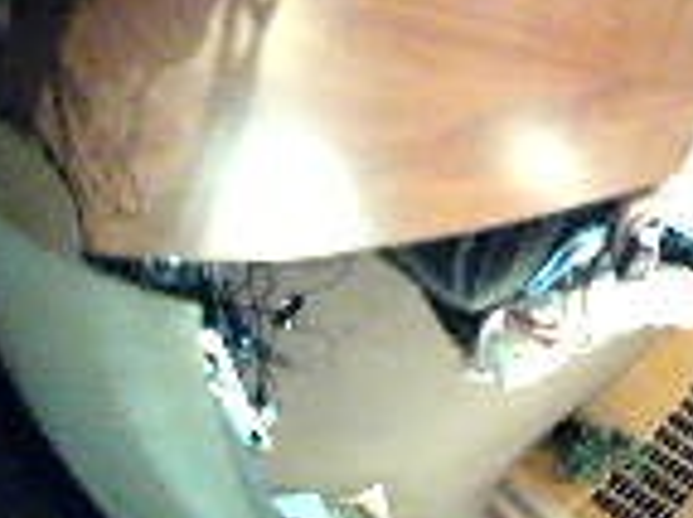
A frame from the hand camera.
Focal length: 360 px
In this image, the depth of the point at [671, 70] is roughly 18.8 cm.
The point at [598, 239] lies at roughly 56.0 cm from the camera.
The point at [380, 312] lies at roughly 155.5 cm from the camera.
